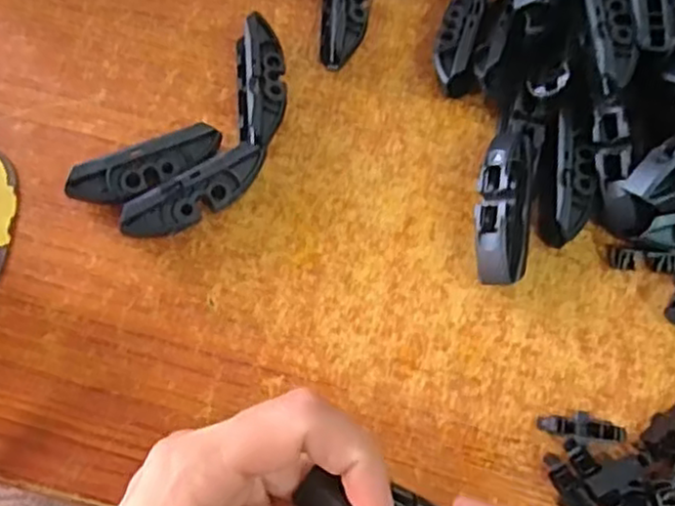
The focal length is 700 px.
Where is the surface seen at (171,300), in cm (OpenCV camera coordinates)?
(-7.4, 2.1, 30.9)

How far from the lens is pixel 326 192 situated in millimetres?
334

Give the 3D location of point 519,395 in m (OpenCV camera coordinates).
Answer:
(0.078, 0.061, 0.305)

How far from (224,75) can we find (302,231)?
0.315 ft

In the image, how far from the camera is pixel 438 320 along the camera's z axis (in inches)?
12.39

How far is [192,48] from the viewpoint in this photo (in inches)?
14.13

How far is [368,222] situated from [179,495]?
0.175 m

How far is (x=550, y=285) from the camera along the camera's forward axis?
325 millimetres

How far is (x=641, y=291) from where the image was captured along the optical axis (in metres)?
0.326

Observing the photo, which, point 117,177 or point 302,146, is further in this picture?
point 302,146

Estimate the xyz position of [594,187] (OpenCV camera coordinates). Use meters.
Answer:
(0.119, -0.031, 0.325)

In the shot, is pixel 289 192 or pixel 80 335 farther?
pixel 289 192

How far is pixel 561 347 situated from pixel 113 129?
0.767ft

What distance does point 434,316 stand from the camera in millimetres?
315

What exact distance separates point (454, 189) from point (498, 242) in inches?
1.86

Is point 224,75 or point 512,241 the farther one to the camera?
point 224,75

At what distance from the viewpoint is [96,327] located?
302mm

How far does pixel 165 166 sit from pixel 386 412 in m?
0.146

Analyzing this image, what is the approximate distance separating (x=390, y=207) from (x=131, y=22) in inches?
6.67

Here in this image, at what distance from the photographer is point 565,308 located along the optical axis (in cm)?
32.1

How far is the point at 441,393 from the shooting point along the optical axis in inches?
11.91
